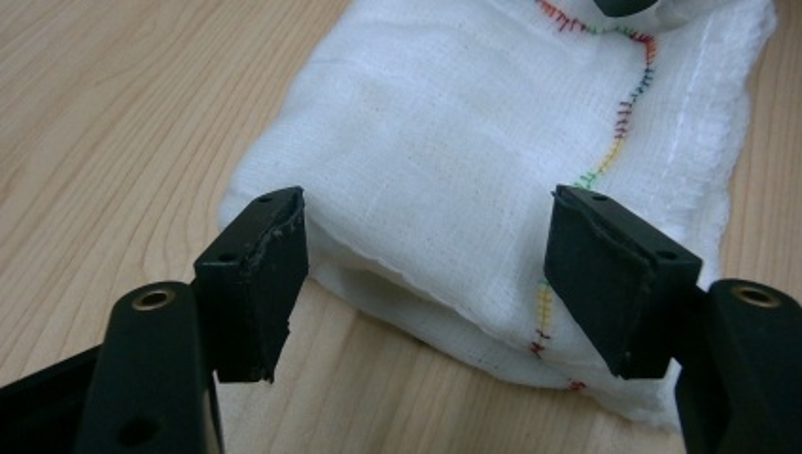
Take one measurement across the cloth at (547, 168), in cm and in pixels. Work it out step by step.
Real size ≈ 13.4 cm
Edge pixels: (287, 98), (725, 216)
Size in pixels = √((725 − 287)² + (216 − 98)²) = 454 px
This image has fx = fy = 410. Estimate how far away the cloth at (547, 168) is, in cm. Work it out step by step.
Depth = focal length × real size ÷ size in pixels = 410 × 13.4 ÷ 454 = 12.1 cm
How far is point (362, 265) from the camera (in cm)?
10.6
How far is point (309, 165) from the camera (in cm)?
10.4
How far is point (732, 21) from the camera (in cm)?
11.2
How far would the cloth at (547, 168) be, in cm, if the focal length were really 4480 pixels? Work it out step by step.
Depth = focal length × real size ÷ size in pixels = 4480 × 13.4 ÷ 454 = 132.2 cm
